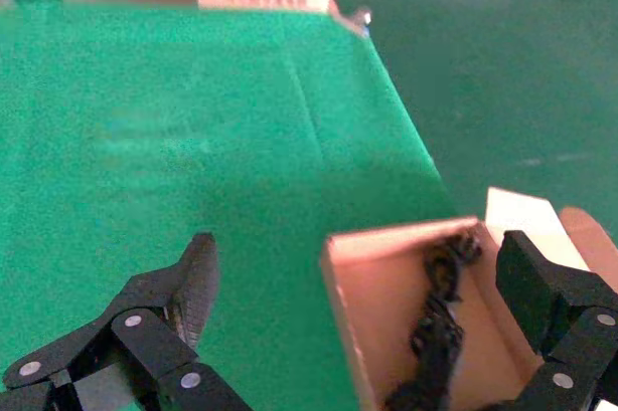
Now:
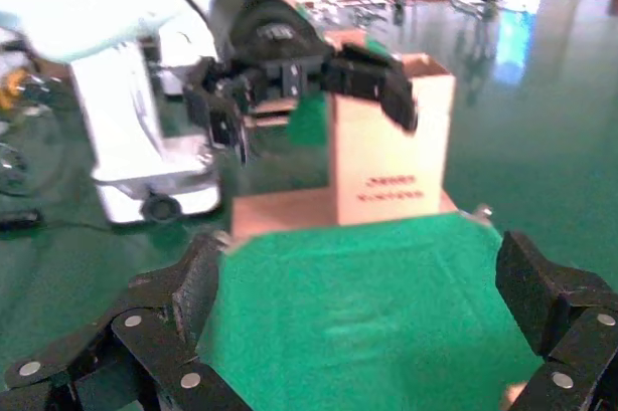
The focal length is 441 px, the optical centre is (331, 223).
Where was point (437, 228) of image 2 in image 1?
[300, 30]
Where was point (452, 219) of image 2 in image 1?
[323, 22]
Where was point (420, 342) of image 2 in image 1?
[236, 171]
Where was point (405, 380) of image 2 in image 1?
[201, 219]
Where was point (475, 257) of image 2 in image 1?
[338, 74]
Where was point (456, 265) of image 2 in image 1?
[310, 80]
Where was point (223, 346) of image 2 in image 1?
out of view
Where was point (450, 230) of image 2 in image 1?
[315, 35]
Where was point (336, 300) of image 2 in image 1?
[128, 104]
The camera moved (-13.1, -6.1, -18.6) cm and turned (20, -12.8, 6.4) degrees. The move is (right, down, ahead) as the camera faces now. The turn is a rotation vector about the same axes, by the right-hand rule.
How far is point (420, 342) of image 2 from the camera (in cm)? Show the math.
In image 1: (236, 171)
Lens distortion: small
With the camera's turn undone = (236, 171) rotated by (-20, 12.8, -6.4) degrees = (339, 332)
Shift in x = 339 - 420 = -81 px
Pixels from centre = 339 - 331 = 8 px
Depth = (focal length · move right - pixels from centre · move ahead) / shift = (441 · (-13.1) - 8 · (-18.6)) / (-81) = (-5777.1 - (-148.8)) / (-81) = -5628.3 / (-81) = 69.5 cm
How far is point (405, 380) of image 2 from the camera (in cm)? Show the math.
In image 1: (201, 219)
Lens distortion: small
With the camera's turn undone = (201, 219) rotated by (-20, 12.8, -6.4) degrees = (308, 386)
Shift in x = 308 - 405 = -97 px
Pixels from centre = 308 - 331 = -23 px
Depth = (focal length · move right - pixels from centre · move ahead) / shift = (441 · (-13.1) - (-23) · (-18.6)) / (-97) = (-5777.1 - 427.8) / (-97) = -6204.9 / (-97) = 64.0 cm
